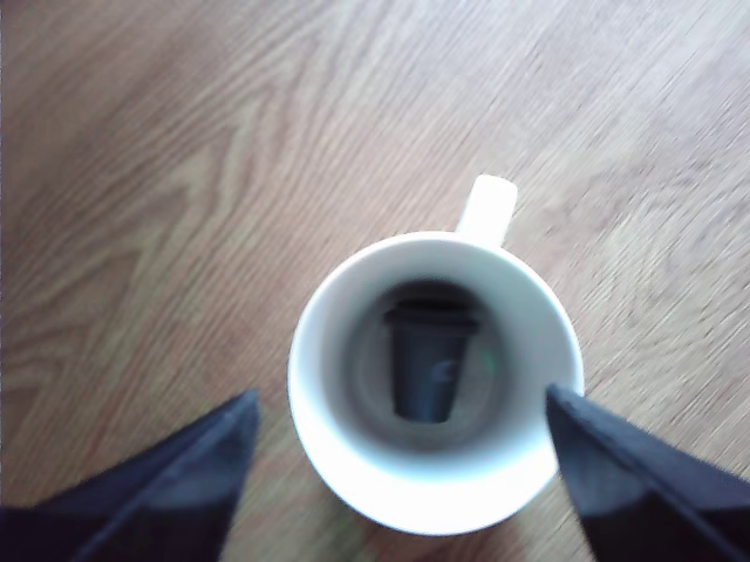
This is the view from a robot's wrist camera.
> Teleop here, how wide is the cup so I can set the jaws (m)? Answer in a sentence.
The cup has a width of 0.082m.
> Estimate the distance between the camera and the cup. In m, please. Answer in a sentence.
Along the camera's viewing axis, the cup is 0.150m out.
